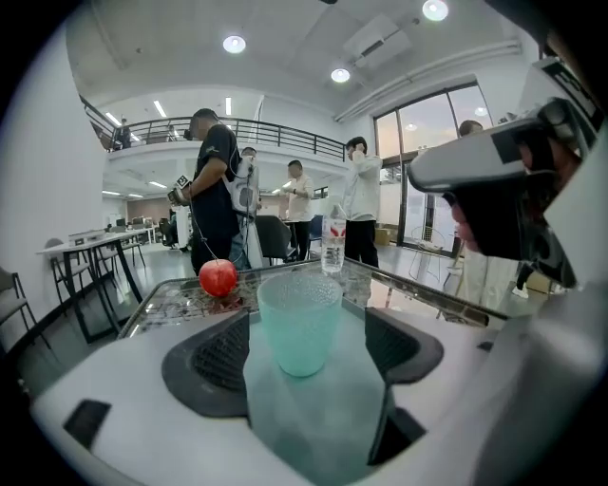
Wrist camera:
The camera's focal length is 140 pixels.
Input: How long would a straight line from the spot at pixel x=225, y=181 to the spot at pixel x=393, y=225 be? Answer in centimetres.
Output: 469.1cm
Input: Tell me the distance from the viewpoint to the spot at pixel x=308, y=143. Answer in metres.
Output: 4.144m
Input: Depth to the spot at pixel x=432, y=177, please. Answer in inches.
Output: 2.6in
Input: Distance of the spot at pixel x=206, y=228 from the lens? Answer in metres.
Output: 0.717m
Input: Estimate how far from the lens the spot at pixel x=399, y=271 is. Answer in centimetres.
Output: 209.4cm
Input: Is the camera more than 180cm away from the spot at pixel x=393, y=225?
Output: yes
